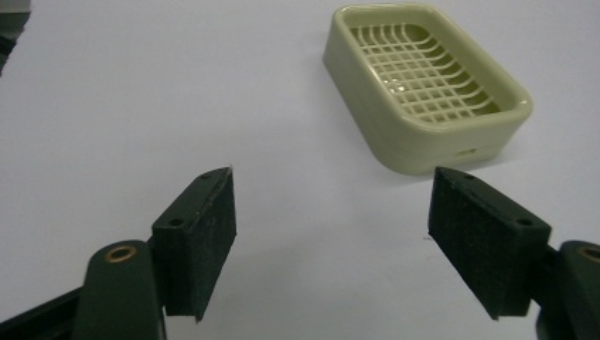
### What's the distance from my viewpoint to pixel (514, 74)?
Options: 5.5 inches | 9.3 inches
9.3 inches

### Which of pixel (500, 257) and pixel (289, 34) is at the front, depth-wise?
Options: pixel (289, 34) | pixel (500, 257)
pixel (500, 257)

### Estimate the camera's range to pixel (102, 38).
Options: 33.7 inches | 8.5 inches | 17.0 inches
8.5 inches

